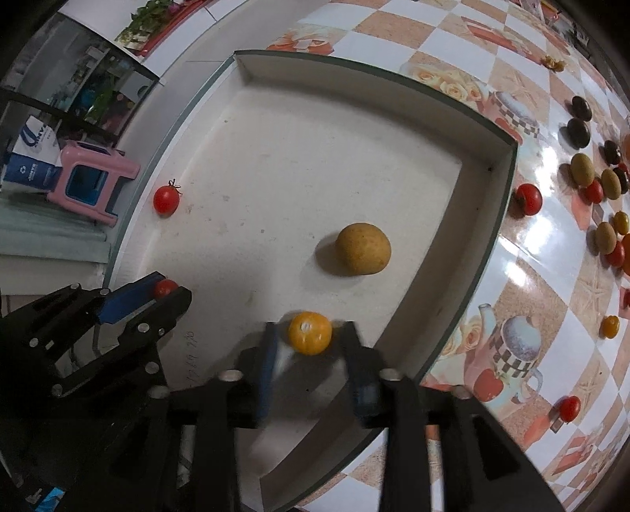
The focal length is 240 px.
For a two-finger grasp, how wide is the similar yellow-orange fruit at 309,329? -> About 0.8 in across.
How broad is the matte tan round fruit at 364,247? -> roughly 0.9 in
Let me know the depth of the similar yellow-orange fruit at 309,329. -> Roughly 4.4 in.
